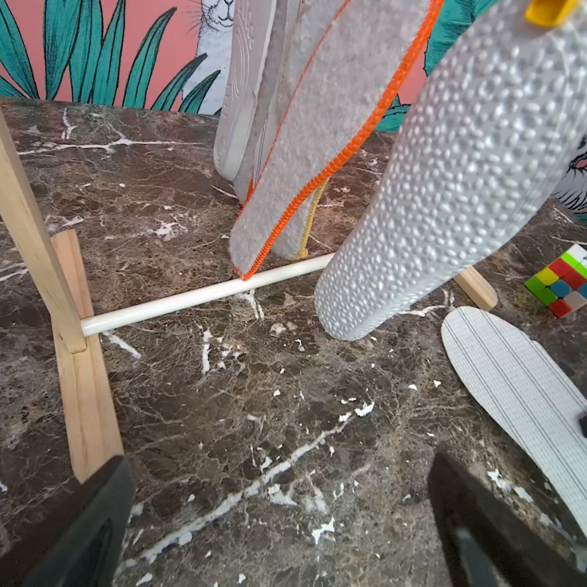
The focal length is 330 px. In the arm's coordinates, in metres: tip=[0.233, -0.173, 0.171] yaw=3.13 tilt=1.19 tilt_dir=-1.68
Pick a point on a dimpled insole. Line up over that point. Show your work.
Dimpled insole: pixel (465, 167)
Going straight down, the gripper lands at: (217, 535)
Error right in the image ~ 0.083 m
Error up in the image ~ 0.119 m
Image right, in the arm's axes = (cos(yaw), sin(yaw)) = (cos(3.13), sin(3.13)) = (-1.000, 0.012)
Image up, in the arm's axes = (-sin(yaw), cos(yaw)) = (-0.012, -1.000)
Move = error right * image right + error up * image up = 0.083 * (-1.000, 0.012) + 0.119 * (-0.012, -1.000) = (-0.084, -0.118) m
Goal = tip + move = (0.233, -0.173) + (-0.084, -0.118) = (0.149, -0.291) m
Length of the move = sqrt((-0.084)**2 + (-0.118)**2) = 0.145 m
Lined up before the move (within 0.02 m)? 0.145 >= 0.02, so no
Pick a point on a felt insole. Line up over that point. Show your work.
Felt insole: pixel (325, 127)
Going straight down, the gripper lands at: (217, 535)
Error right in the image ~ 0.026 m
Error up in the image ~ 0.180 m
Image right, in the arm's axes = (cos(yaw), sin(yaw)) = (cos(3.13), sin(3.13)) = (-1.000, 0.012)
Image up, in the arm's axes = (-sin(yaw), cos(yaw)) = (-0.012, -1.000)
Move = error right * image right + error up * image up = 0.026 * (-1.000, 0.012) + 0.180 * (-0.012, -1.000) = (-0.028, -0.180) m
Goal = tip + move = (0.233, -0.173) + (-0.028, -0.180) = (0.205, -0.353) m
Length of the move = sqrt((-0.028)**2 + (-0.180)**2) = 0.182 m
Lined up before the move (within 0.02 m)? 0.182 >= 0.02, so no
